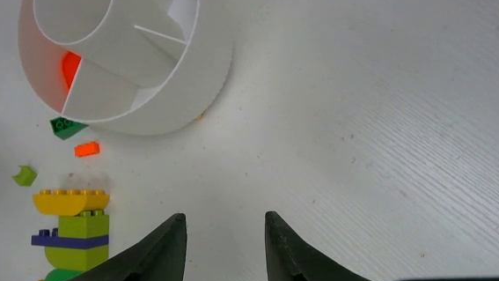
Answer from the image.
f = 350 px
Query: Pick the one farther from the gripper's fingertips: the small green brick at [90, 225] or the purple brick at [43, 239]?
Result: purple brick
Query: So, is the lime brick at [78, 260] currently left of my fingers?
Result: yes
